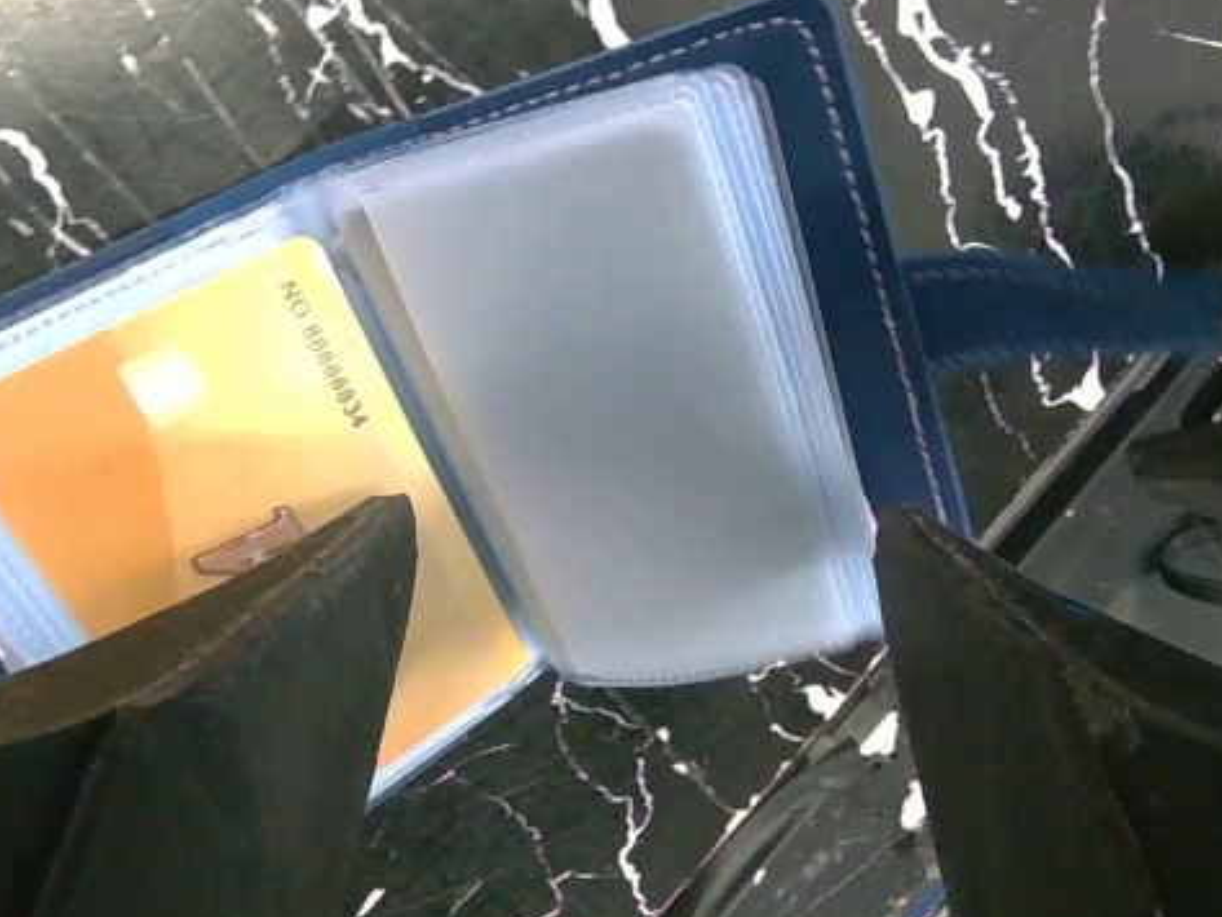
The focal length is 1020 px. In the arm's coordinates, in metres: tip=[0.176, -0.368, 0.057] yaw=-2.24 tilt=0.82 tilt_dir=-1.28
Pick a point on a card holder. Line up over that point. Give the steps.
Card holder: at (660, 342)
Going straight down, the gripper lands at: (605, 502)
Error right in the image ≈ 0.004 m
Error up in the image ≈ 0.026 m
Image right, in the arm's axes = (cos(yaw), sin(yaw)) = (cos(-2.24), sin(-2.24)) = (-0.620, -0.784)
Image up, in the arm's axes = (-sin(yaw), cos(yaw)) = (0.784, -0.620)
Move = error right · image right + error up · image up = 0.004 · (-0.620, -0.784) + 0.026 · (0.784, -0.620) = (0.018, -0.019) m
Target = tip + move = (0.176, -0.368) + (0.018, -0.019) = (0.194, -0.387) m
Distance to move = √(0.018² + (-0.019)²) = 0.026 m
Lined up already (within 0.02 m)? 0.026 ≥ 0.02, so no
